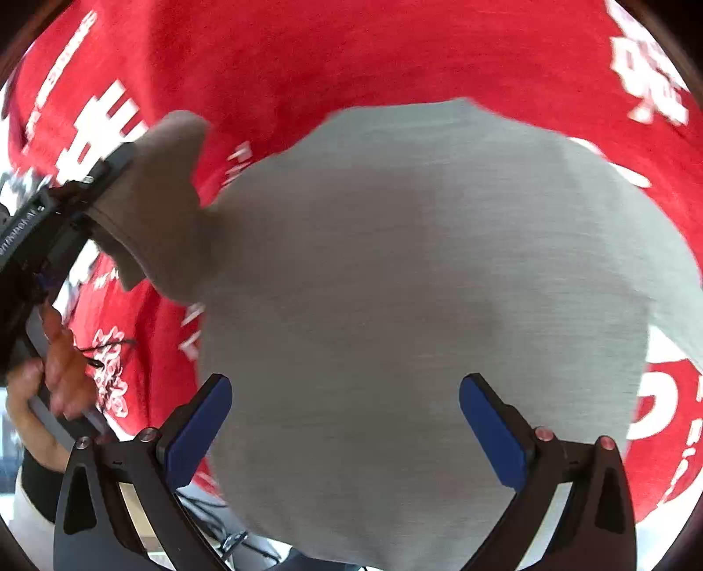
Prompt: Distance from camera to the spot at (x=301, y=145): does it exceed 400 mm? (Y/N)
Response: N

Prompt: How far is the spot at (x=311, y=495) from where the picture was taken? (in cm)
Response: ~19.5 cm

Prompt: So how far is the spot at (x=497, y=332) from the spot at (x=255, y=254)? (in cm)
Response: ~22.5 cm

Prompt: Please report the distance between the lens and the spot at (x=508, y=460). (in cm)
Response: ~6.3 cm

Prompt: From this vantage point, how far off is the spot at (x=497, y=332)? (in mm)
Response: ~167 mm

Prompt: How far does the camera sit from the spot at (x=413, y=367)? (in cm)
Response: ~18.5 cm

